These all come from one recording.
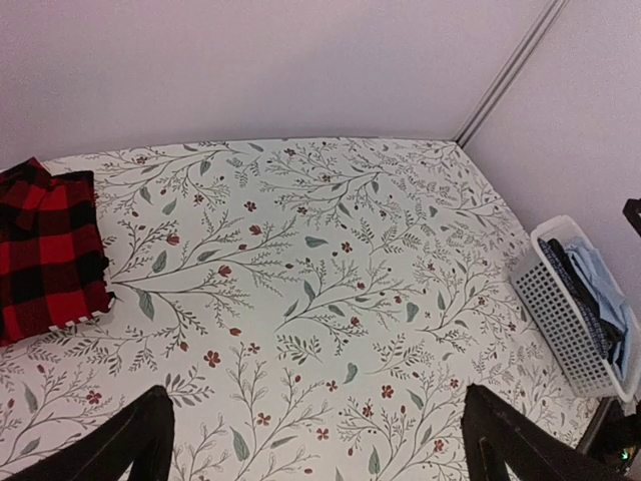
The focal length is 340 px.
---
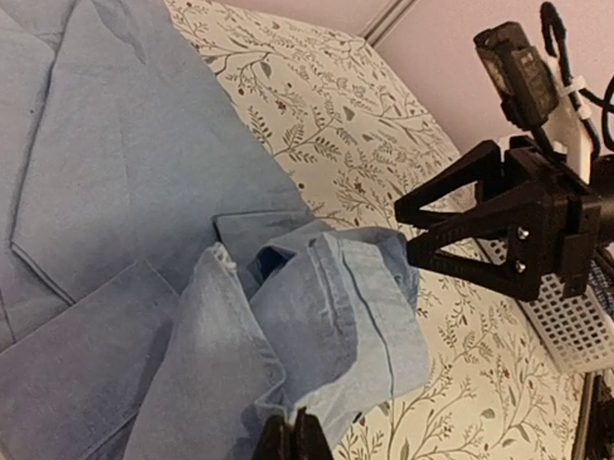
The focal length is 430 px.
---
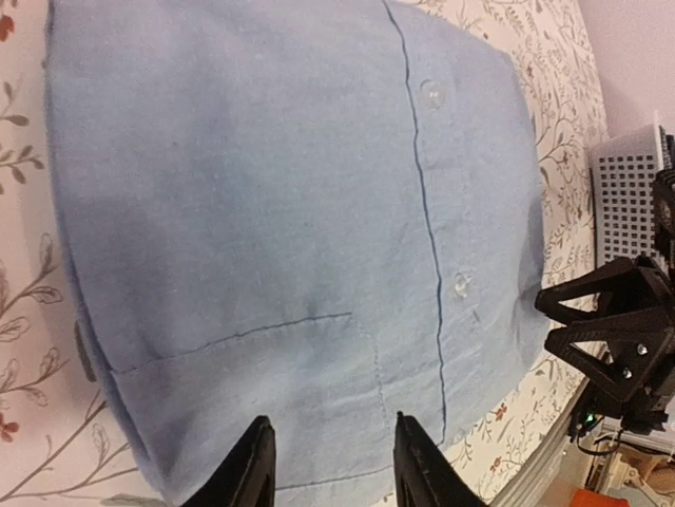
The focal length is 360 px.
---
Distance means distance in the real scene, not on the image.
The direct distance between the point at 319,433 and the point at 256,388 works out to 3.6 cm.
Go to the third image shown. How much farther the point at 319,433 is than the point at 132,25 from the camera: 4.5 cm.
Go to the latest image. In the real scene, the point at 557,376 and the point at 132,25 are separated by 46.2 cm, point to point.
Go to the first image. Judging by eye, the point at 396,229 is 52.5 cm from the camera.
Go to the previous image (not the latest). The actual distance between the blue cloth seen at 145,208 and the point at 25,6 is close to 19.6 cm.
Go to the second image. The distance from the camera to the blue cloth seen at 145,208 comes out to 23.3 cm.
